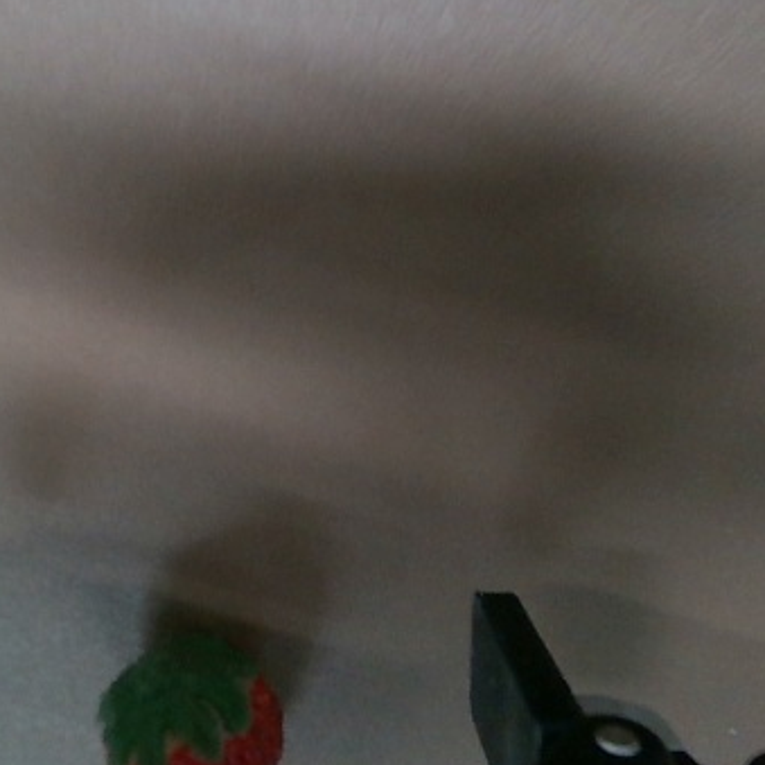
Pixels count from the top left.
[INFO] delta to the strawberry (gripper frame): left by 0.3 centimetres, down by 0.7 centimetres, back by 2.4 centimetres
